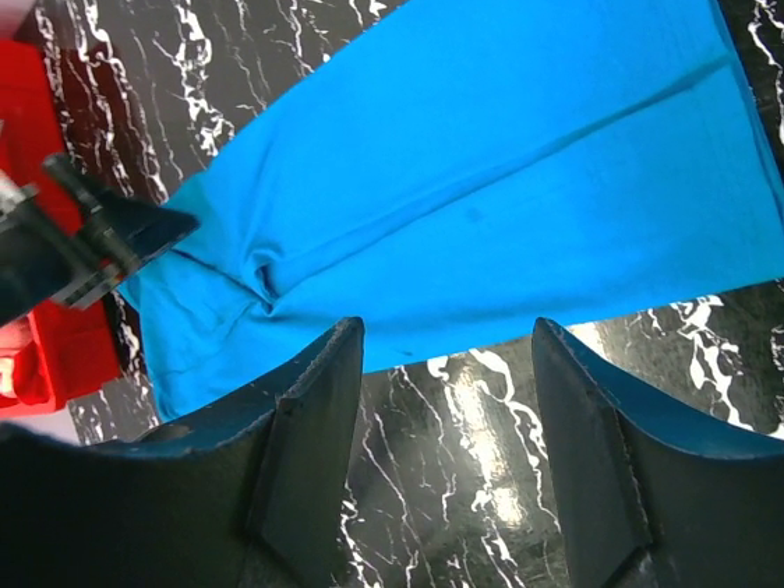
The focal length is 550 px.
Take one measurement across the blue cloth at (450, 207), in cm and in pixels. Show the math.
Actual size ≈ 22.8 cm
Edge pixels: (403, 7), (483, 344)
Apparent size = √((483 - 403)² + (344 - 7)²) = 346 px
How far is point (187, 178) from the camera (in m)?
0.53
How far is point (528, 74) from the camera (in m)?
0.32
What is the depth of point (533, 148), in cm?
32.4
